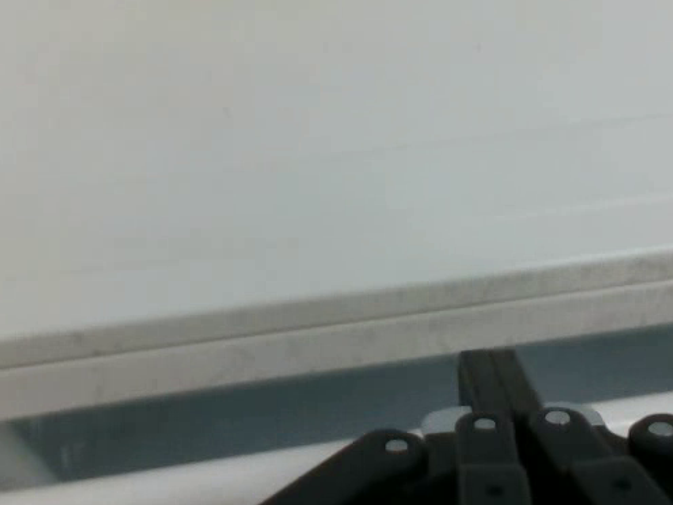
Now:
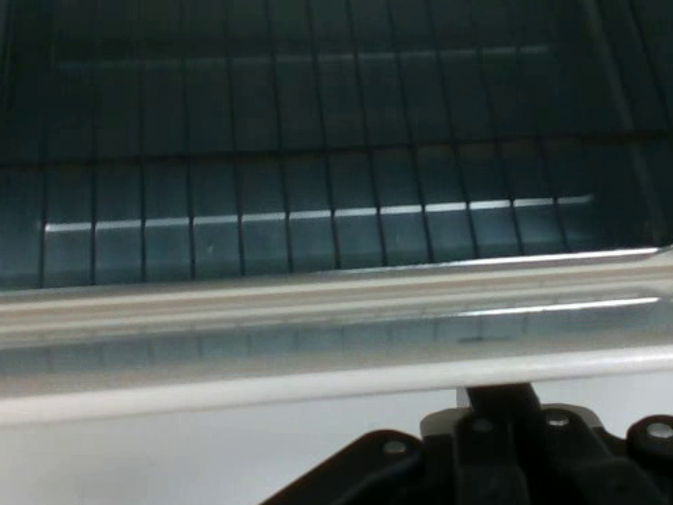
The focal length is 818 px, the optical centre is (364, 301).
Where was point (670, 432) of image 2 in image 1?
on the gripper
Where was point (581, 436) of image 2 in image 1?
on the gripper
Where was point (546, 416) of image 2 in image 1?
on the gripper
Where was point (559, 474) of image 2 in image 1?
on the gripper
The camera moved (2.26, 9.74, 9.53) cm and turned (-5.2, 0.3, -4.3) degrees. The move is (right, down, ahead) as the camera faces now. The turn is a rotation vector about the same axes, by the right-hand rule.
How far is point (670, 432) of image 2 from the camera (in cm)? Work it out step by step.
Same point in image 1: it moves with the camera, so can't triangulate
Depth by eye: about 14.3 cm
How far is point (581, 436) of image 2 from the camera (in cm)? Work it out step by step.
Same point in image 1: it moves with the camera, so can't triangulate
Depth by eye: about 14.1 cm
